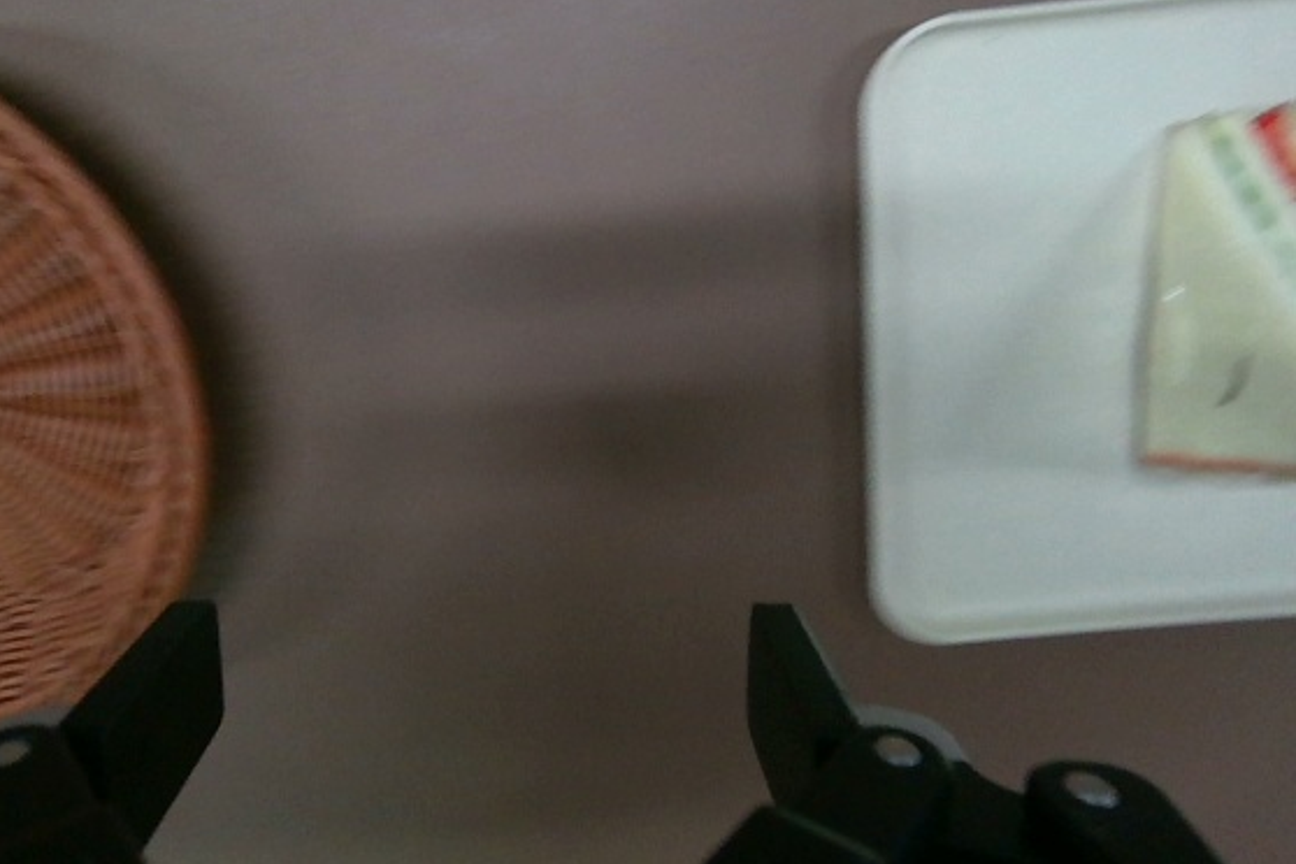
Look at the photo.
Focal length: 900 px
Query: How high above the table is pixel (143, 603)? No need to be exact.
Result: Roughly 6 cm.
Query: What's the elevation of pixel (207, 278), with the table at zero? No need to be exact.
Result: Roughly 0 cm.
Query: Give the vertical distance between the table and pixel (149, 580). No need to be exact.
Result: Roughly 5 cm.
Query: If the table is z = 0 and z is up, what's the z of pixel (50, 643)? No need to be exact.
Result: Roughly 3 cm.
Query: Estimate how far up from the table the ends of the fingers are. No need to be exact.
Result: Roughly 21 cm.
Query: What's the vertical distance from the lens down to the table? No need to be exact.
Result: Roughly 36 cm.
